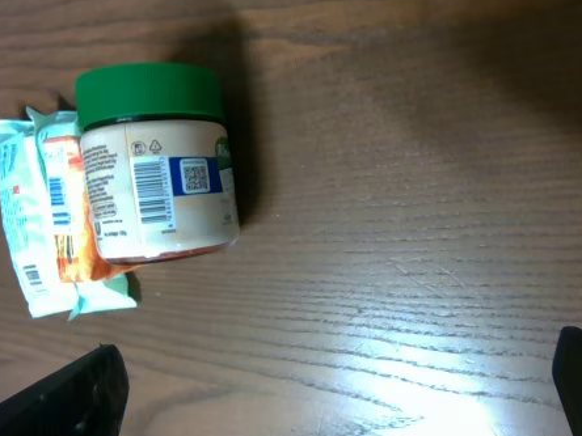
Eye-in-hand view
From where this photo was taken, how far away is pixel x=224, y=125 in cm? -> The depth is 21.7 cm.
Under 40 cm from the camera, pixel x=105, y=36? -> yep
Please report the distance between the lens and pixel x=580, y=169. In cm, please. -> Roughly 16.3 cm from the viewpoint.
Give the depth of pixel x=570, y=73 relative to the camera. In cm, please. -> 16.1 cm, roughly.
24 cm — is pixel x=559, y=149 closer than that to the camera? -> yep
